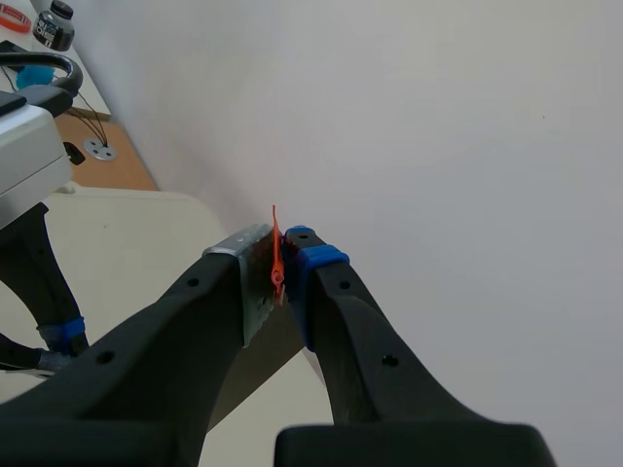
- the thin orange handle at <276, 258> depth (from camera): 12.3 centimeters
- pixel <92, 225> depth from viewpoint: 48.4 centimeters
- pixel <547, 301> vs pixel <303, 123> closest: pixel <547, 301>
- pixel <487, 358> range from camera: 57.1 centimeters
